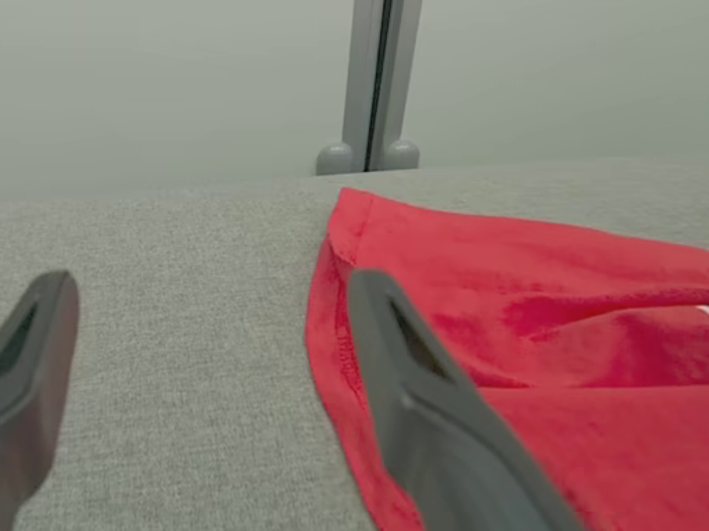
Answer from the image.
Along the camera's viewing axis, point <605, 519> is 197 mm out.
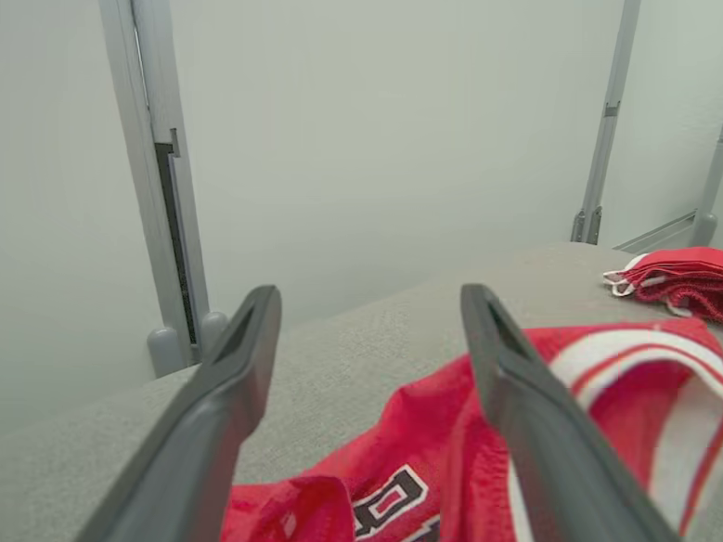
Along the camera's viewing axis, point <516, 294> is 460 mm out.
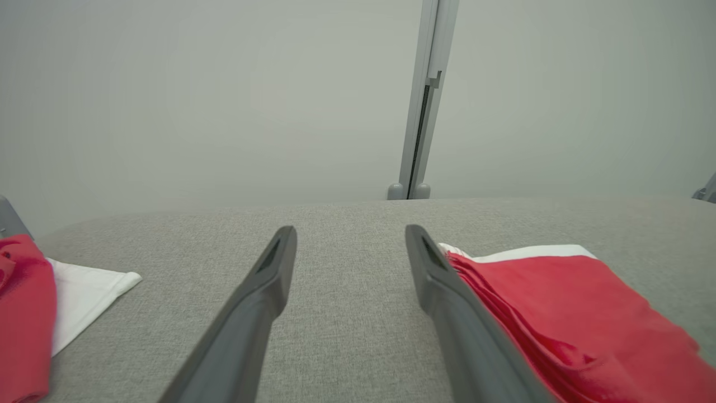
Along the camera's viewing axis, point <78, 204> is 636 mm out.
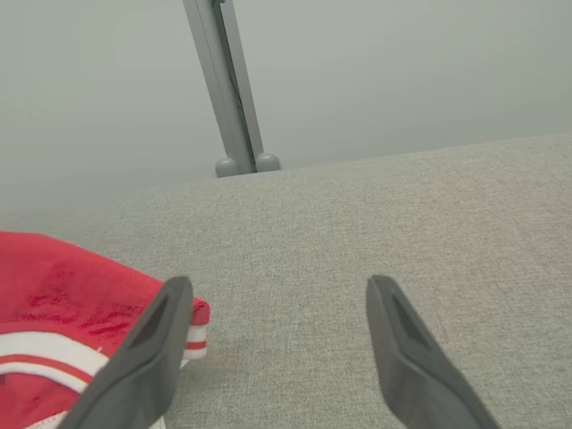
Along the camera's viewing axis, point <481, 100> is 672 mm out.
